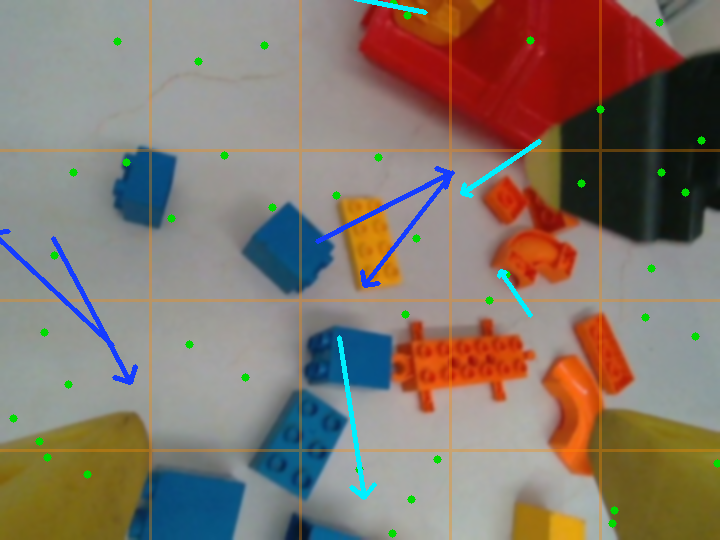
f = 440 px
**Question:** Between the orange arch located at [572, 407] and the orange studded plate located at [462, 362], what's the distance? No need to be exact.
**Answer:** roughly 111 mm

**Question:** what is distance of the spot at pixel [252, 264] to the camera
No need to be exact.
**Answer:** roughly 269 mm

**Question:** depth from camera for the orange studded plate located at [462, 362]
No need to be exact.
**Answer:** roughly 297 mm

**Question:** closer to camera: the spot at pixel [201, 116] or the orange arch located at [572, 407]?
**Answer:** the spot at pixel [201, 116]

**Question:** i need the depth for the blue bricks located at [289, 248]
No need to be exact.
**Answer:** roughly 249 mm

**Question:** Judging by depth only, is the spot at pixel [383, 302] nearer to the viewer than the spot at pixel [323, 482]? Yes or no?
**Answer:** no

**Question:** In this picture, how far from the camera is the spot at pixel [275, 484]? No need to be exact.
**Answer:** roughly 240 mm

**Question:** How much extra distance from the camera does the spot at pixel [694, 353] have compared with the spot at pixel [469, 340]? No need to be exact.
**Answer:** roughly 150 mm

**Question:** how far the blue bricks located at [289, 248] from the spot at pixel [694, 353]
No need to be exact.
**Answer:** roughly 448 mm

